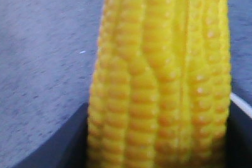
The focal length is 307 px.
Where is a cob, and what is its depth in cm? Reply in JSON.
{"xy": [161, 68], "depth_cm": 8.5}
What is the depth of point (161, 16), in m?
0.09
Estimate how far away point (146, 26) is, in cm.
8.6
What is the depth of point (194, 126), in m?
0.09
